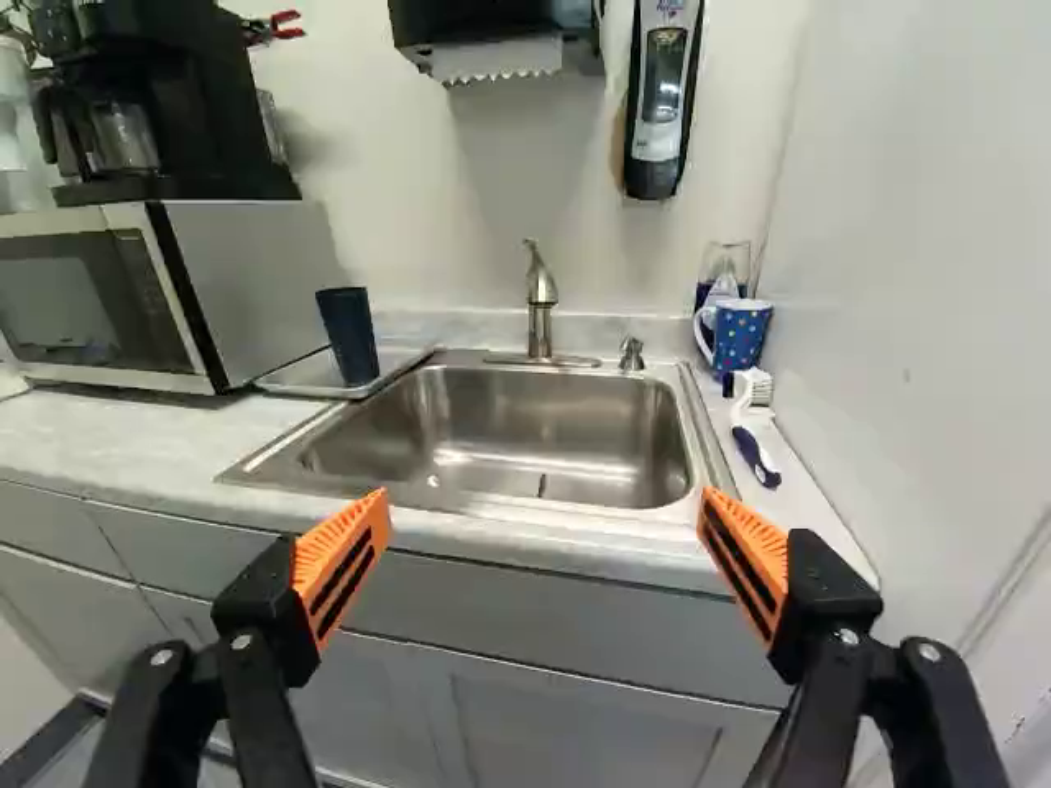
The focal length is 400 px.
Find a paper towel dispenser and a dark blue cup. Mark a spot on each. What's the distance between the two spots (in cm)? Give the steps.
Paper towel dispenser: at (457, 40), depth ≈ 54.7 cm
Dark blue cup: at (345, 304), depth ≈ 69.3 cm
Offset in the image plane ≈ 40.5 cm
Depth offset = 69.3 - 54.7 = 14.6 cm
Straight-line distance = √(offset in the image plane² + depth offset²) = √(40.5² + 14.6²) = 43.1 cm
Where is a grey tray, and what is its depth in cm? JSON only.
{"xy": [312, 376], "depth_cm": 74.7}
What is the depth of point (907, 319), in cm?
33.4
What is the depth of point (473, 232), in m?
0.88
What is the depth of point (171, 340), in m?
0.61
